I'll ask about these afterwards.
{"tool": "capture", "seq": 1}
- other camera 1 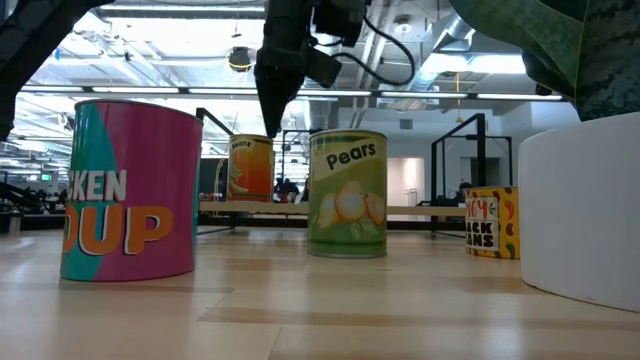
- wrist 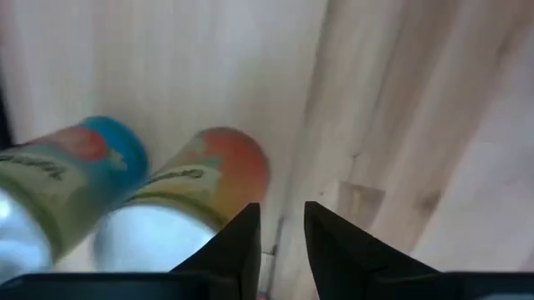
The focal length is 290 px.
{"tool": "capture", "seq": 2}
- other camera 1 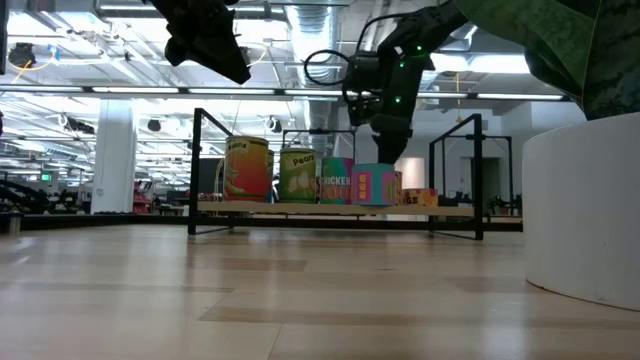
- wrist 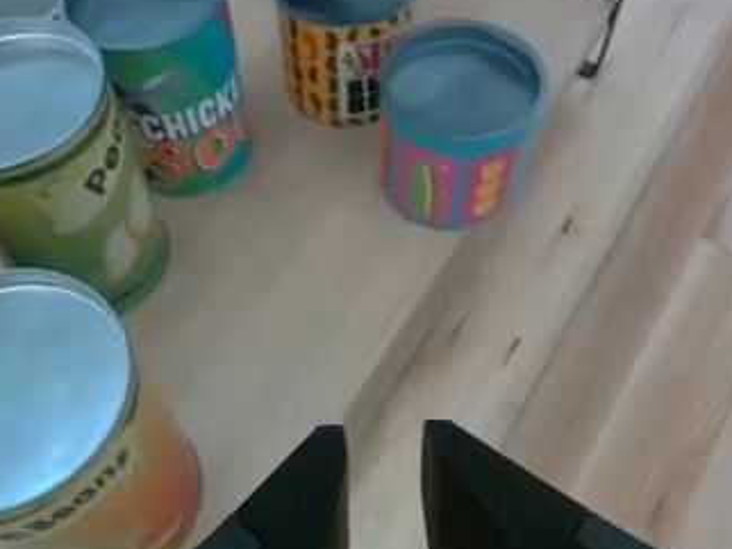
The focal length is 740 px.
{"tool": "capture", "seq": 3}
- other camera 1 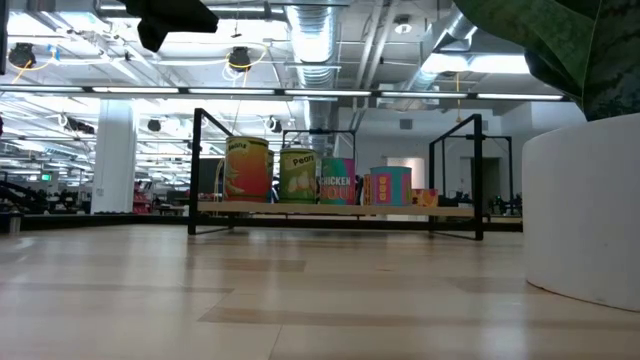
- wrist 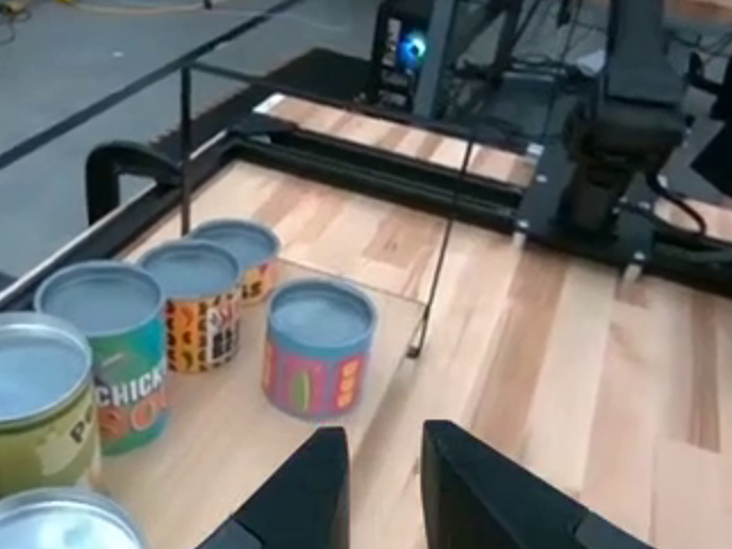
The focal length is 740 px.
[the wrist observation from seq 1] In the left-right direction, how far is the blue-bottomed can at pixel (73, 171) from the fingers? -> left: 10.9 cm
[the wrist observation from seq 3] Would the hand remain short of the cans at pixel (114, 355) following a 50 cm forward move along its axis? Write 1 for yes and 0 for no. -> 0
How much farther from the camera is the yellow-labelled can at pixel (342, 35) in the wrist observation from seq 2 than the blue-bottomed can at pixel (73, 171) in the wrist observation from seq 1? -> 14.7 cm
